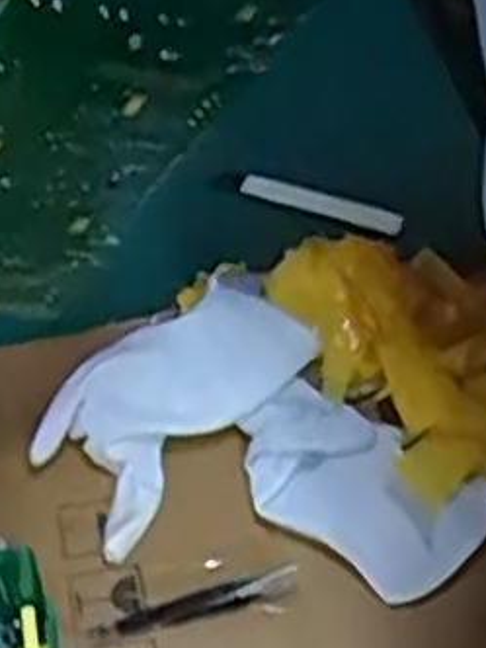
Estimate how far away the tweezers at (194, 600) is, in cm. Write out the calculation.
Opposite edges: (94, 630), (293, 580)
True span across the line of sight ≈ 10.6 cm
Apparent span = sqrt((293 - 94)^2 + (630 - 580)^2) = 205 px
Focal length ≈ 1290 px
Depth = focal length * true span / apparent span = 1290 * 10.6 / 205 = 66.7 cm
